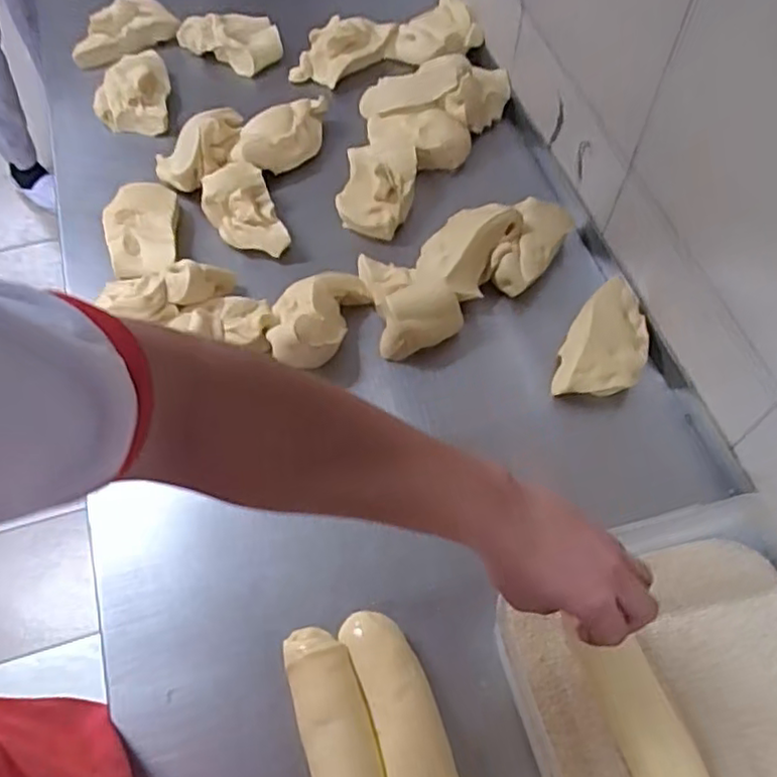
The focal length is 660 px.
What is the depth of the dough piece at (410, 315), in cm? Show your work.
Opposite edges: (401, 267), (401, 362)
True span ≈ 10.5 cm
Apparent span = 362 − 267 = 95 px
Depth = focal length × true span ÷ apparent span = 660 × 10.5 ÷ 95 = 72.9 cm
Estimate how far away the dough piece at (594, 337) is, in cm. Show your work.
Opposite edges: (620, 276), (560, 397)
True span ≈ 14.3 cm
Apparent span = √((620 − 560)² + (397 − 276)²) = 135 px
Depth = focal length × true span ÷ apparent span = 660 × 14.3 ÷ 135 = 69.9 cm
